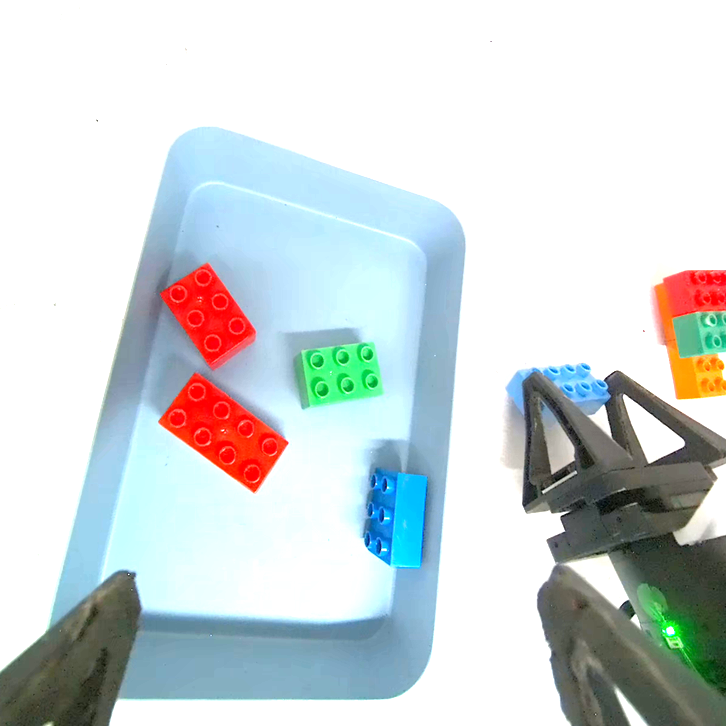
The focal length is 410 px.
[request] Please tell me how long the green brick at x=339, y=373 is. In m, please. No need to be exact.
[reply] 0.05 metres
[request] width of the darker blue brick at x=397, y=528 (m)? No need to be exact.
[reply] 0.03 metres
